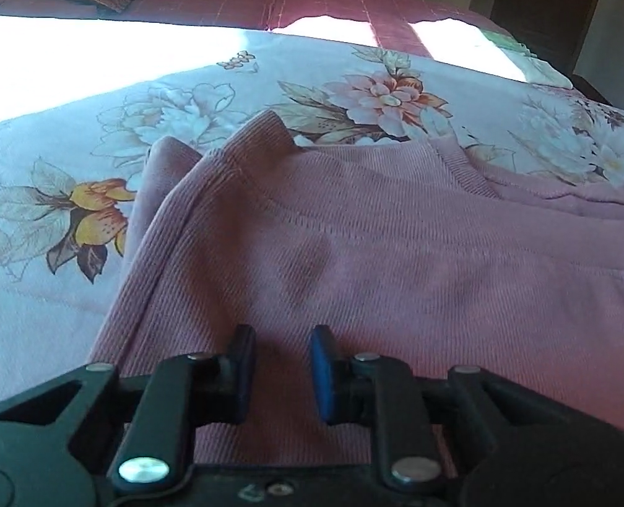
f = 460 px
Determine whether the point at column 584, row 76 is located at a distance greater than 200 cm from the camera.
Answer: yes
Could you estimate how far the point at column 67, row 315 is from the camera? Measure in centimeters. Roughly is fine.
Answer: Depth: 17 cm.
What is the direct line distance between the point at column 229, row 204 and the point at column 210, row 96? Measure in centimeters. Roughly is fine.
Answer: Somewhere around 15 cm.
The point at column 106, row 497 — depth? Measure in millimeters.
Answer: Its depth is about 54 mm.
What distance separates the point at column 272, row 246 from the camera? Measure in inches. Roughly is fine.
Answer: Maybe 8 in.
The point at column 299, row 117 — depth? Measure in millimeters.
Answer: Looks like 299 mm.
